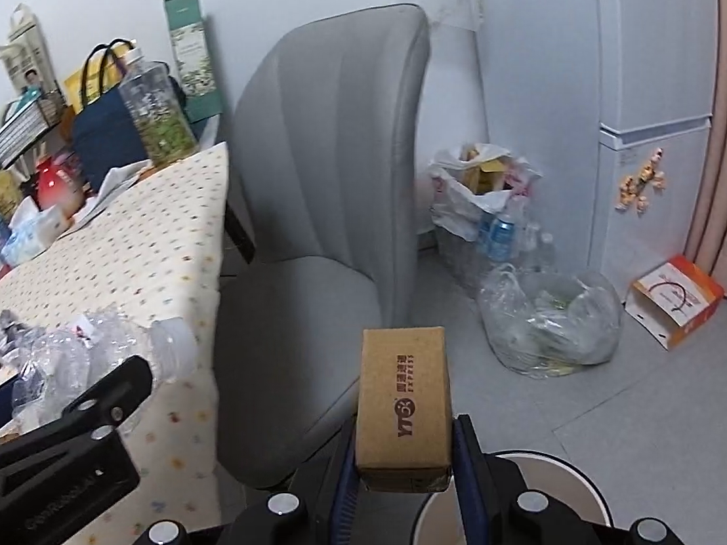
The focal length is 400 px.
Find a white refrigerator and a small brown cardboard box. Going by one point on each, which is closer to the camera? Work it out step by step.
White refrigerator: at (627, 38), depth ≈ 52.7 cm
Small brown cardboard box: at (405, 387), depth ≈ 11.3 cm
Compare the depths: 11.3 < 52.7
Closer: small brown cardboard box
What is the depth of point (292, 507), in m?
0.07
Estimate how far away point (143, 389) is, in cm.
13.8
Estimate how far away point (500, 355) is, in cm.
103.0
